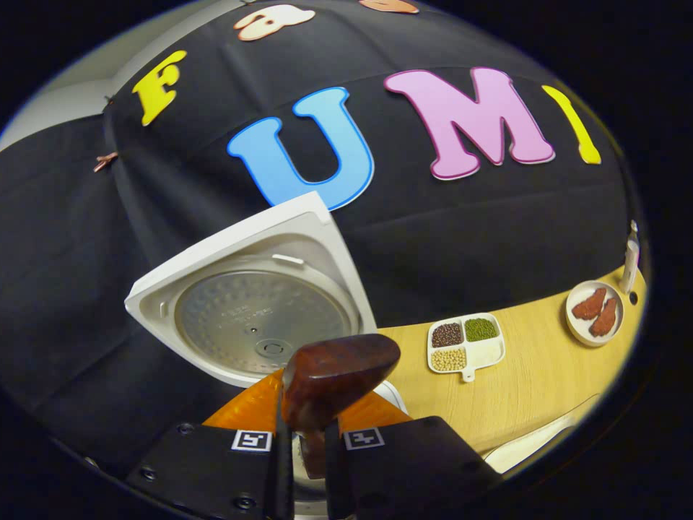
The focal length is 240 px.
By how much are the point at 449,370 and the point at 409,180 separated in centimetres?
43.4

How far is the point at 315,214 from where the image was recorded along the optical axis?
13.6 centimetres

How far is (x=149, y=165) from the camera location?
373 mm

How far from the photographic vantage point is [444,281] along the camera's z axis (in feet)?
1.808

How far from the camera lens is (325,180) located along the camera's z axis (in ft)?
1.493

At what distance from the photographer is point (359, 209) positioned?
0.491 metres

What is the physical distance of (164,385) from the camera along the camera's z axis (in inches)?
22.48

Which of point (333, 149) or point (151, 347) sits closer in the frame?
point (333, 149)

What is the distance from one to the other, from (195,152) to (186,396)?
1036 mm

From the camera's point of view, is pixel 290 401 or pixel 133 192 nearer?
pixel 290 401

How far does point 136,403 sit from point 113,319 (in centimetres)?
40.5

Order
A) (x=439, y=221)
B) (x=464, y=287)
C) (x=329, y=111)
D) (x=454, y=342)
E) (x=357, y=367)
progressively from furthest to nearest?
1. (x=464, y=287)
2. (x=439, y=221)
3. (x=454, y=342)
4. (x=329, y=111)
5. (x=357, y=367)

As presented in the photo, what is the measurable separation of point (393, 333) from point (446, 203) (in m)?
0.362

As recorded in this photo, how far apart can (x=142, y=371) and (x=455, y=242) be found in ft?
3.774

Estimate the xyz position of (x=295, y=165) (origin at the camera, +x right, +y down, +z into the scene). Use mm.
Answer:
(-99, -227, 440)

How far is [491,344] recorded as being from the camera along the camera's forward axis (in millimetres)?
369

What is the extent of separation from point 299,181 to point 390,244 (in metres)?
0.256

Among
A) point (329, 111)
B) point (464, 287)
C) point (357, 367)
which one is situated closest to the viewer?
point (357, 367)

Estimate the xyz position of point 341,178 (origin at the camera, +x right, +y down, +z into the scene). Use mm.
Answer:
(-6, -192, 455)

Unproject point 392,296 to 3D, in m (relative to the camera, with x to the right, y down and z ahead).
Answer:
(0.122, 0.106, 0.590)

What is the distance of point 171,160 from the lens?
385mm

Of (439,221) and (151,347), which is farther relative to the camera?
(151,347)

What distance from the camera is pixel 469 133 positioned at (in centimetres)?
37.6
